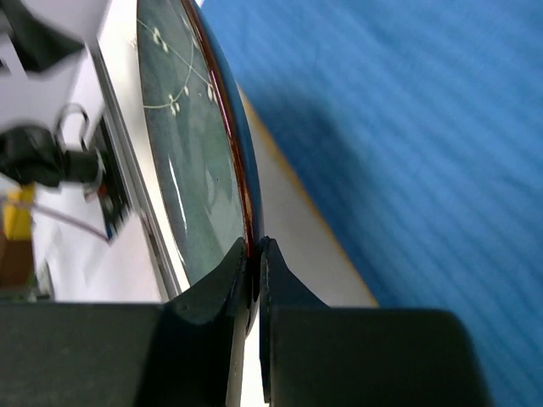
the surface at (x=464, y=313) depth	7in
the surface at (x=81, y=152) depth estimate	21in
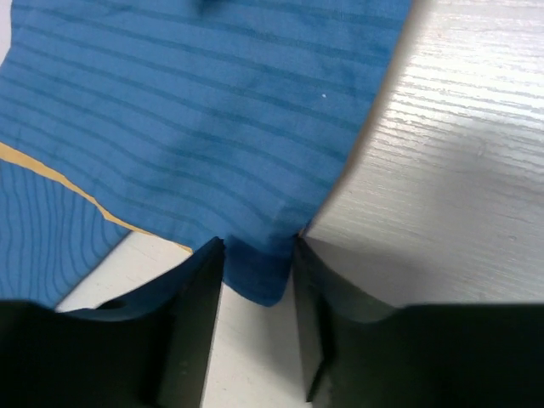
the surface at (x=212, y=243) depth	5in
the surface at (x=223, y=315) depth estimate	7in
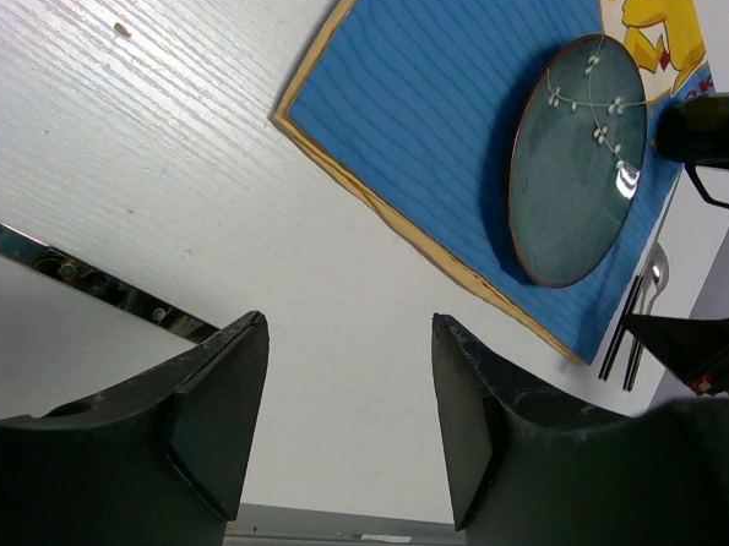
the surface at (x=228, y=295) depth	11in
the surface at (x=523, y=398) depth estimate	3in
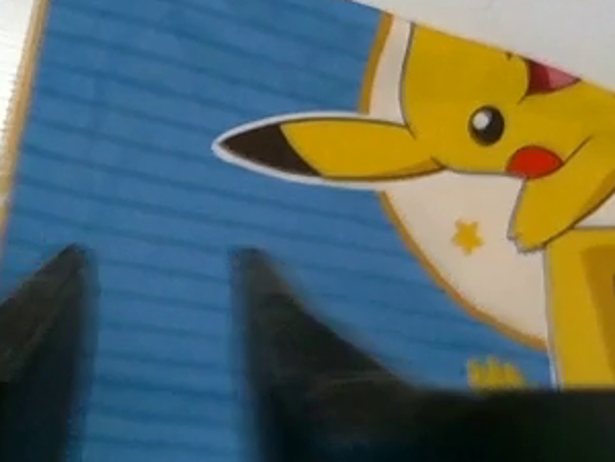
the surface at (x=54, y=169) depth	12in
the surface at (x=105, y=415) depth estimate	12in
